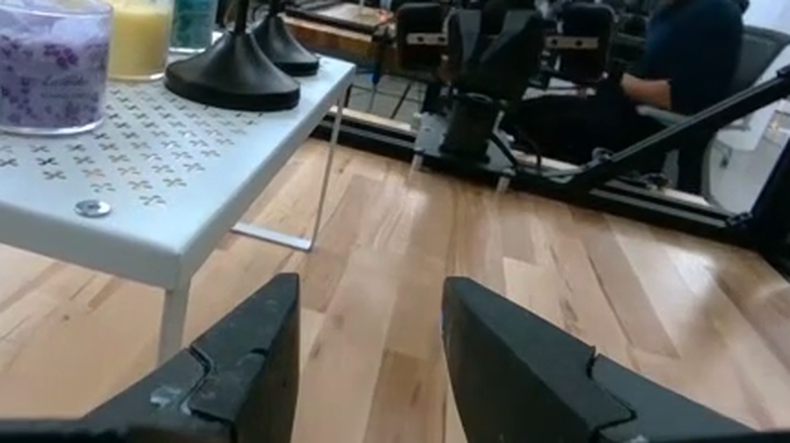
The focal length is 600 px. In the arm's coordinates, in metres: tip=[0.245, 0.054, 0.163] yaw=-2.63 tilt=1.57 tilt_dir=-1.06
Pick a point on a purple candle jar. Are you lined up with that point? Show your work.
Purple candle jar: pixel (32, 32)
Where the gripper would land if it went straight down: below the picture
Offset right in the picture ~ -0.119 m
Offset up in the picture ~ 0.119 m
Picture right, in the arm's axes = (cos(yaw), sin(yaw)) = (cos(-2.63), sin(-2.63)) = (-0.872, -0.490)
Picture up, in the arm's axes = (-sin(yaw), cos(yaw)) = (0.490, -0.872)
Move = offset right * picture right + offset up * picture up = -0.119 * (-0.872, -0.490) + 0.119 * (0.490, -0.872) = (0.162, -0.045) m
New position = tip + move = (0.245, 0.054) + (0.162, -0.045) = (0.407, 0.009) m
Length of the move = sqrt(0.162**2 + (-0.045)**2) = 0.168 m
Lined up (within 0.02 m)? 0.168 >= 0.02, so no
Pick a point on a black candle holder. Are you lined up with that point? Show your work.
Black candle holder: pixel (231, 79)
Where the gripper would land if it went straight down: below the picture
Offset right in the picture ~ -0.059 m
Offset up in the picture ~ 0.202 m
Picture right, in the arm's axes = (cos(yaw), sin(yaw)) = (cos(-2.63), sin(-2.63)) = (-0.872, -0.490)
Picture up, in the arm's axes = (-sin(yaw), cos(yaw)) = (0.490, -0.872)
Move = offset right * picture right + offset up * picture up = -0.059 * (-0.872, -0.490) + 0.202 * (0.490, -0.872) = (0.150, -0.147) m
New position = tip + move = (0.245, 0.054) + (0.150, -0.147) = (0.395, -0.093) m
Length of the move = sqrt(0.150**2 + (-0.147)**2) = 0.210 m
Lined up (within 0.02 m)? 0.210 >= 0.02, so no
